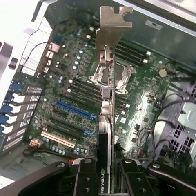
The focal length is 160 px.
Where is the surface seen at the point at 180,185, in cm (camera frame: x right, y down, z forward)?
(4.3, 4.6, 8.3)

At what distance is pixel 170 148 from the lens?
1.294 ft

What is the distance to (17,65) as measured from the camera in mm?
246

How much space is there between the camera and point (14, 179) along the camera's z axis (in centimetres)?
25.7

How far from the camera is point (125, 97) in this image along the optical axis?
39.9cm

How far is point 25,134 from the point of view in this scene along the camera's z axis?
396 millimetres

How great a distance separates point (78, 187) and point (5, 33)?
45.6cm

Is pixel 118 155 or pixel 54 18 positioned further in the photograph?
pixel 54 18

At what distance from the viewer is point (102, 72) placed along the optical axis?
0.393 meters

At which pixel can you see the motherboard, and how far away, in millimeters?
[69, 81], 378 millimeters

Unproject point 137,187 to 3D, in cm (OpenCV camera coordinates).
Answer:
(1.9, 4.2, 7.4)

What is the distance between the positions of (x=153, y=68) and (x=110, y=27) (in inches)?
12.26

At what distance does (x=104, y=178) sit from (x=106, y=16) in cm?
12.4

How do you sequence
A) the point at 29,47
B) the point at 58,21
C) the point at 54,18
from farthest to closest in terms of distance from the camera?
the point at 58,21, the point at 54,18, the point at 29,47

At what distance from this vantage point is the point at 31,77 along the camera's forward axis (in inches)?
13.66

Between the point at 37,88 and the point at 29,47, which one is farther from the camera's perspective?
the point at 37,88

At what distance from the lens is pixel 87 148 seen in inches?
15.63

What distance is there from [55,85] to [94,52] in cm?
12.7
